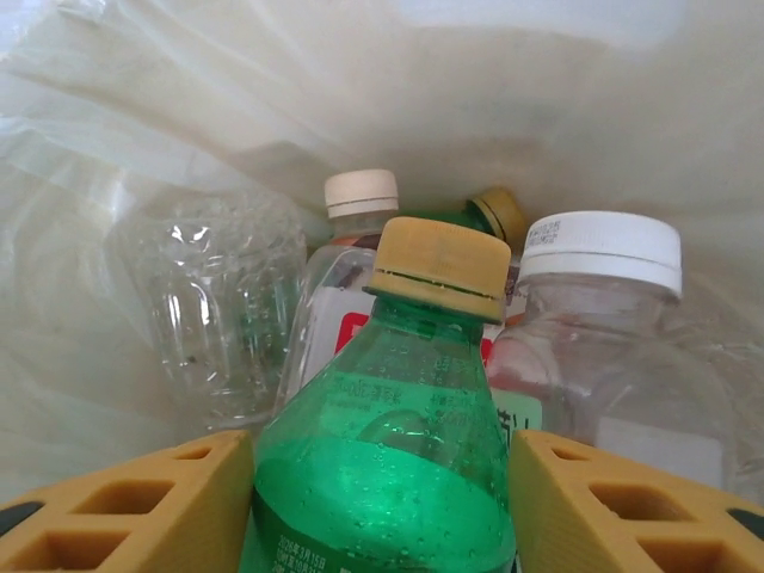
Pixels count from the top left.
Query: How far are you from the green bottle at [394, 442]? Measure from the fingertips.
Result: 8 mm
